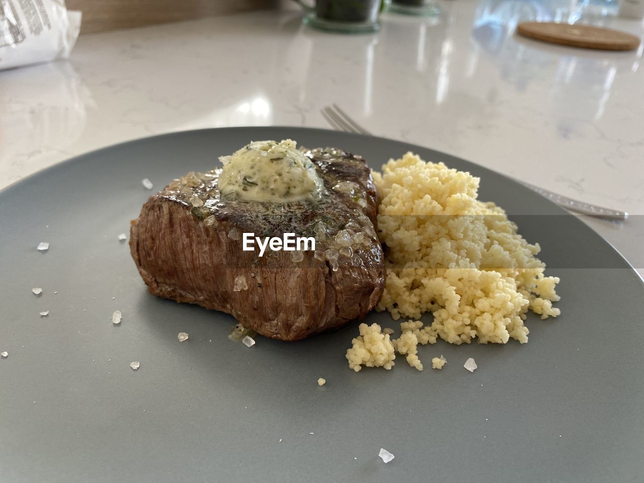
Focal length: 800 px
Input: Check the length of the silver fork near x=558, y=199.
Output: 17.5 cm, roughly.
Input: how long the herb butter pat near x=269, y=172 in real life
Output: I make the herb butter pat near x=269, y=172 about 4.1 cm.
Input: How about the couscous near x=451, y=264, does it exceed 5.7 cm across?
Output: yes
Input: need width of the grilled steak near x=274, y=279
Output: Looks like 10.6 cm.
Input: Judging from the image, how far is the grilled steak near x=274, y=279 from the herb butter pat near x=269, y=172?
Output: About 4.7 cm, straight-line.
